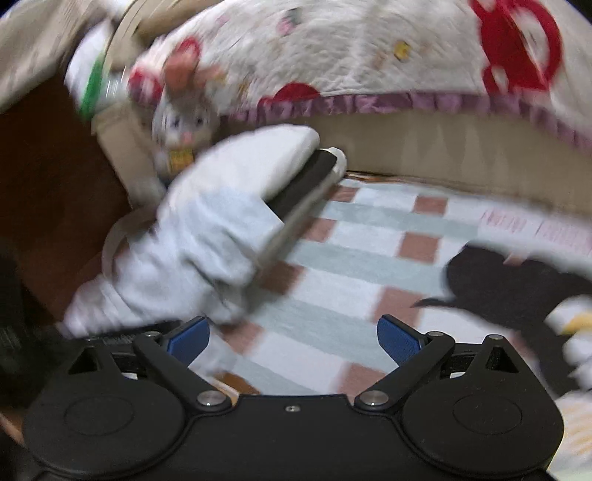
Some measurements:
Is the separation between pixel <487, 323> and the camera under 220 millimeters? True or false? False.
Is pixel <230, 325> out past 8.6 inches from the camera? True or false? True.
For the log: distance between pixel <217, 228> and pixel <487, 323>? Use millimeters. Roughly 415 millimeters in a straight line.
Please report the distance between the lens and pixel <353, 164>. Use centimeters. 66.6 centimeters.
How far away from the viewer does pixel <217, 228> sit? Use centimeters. Somewhere near 39.2 centimeters.
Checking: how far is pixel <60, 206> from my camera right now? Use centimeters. 44.6 centimeters.
